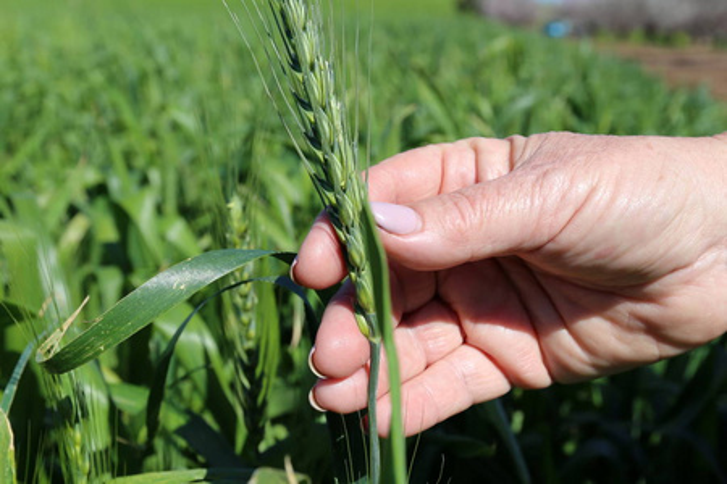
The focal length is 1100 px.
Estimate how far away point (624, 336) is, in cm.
38.9
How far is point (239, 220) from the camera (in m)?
0.36
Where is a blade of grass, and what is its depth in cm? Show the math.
Location: (144, 307)
Edges: (44, 365), (286, 255)
Apparent span = √((286 − 44)² + (365 − 255)²) = 266 px
Actual span ≈ 6.8 cm
Depth = focal length × actual span ÷ apparent span = 1100 × 6.8 ÷ 266 = 28.1 cm
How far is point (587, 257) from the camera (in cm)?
34.6
